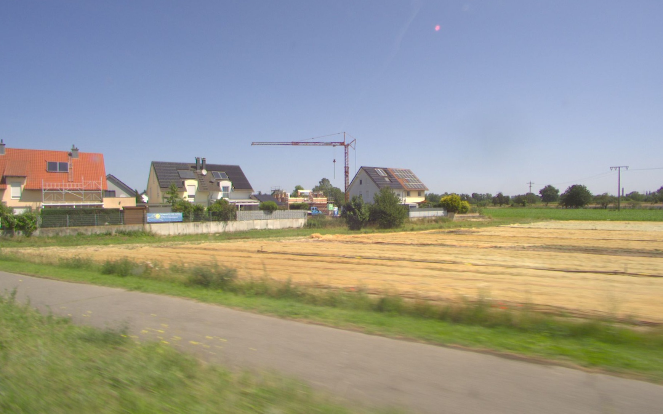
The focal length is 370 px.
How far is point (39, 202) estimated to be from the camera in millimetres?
45358

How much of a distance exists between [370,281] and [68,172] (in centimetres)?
5216

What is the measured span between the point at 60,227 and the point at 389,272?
3905 cm

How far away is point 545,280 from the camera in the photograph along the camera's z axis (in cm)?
1231

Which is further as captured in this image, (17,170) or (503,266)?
(17,170)

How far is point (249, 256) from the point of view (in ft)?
68.3

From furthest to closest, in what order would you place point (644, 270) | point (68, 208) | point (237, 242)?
1. point (68, 208)
2. point (237, 242)
3. point (644, 270)

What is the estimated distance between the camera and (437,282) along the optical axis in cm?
1200

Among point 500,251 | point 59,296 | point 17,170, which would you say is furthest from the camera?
point 17,170

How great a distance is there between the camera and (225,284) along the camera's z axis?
31.3 ft

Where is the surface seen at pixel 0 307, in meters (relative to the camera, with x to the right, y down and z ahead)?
(-5.76, 1.68, 6.40)

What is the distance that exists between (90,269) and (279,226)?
40.9 meters

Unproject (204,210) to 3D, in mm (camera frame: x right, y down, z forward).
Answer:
(-16279, 459, 47643)

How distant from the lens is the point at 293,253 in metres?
23.1

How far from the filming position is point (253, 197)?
207 feet

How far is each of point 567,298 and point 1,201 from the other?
4647 centimetres

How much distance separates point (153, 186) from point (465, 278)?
5874 centimetres

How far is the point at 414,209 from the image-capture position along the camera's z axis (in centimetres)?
7006

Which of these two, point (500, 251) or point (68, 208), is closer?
point (500, 251)

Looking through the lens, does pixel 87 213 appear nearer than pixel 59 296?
No

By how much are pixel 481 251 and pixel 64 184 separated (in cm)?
4950

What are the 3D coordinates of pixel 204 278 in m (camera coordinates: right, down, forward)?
(-3.44, 1.88, 10.07)

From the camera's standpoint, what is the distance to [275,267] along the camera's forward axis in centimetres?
1551
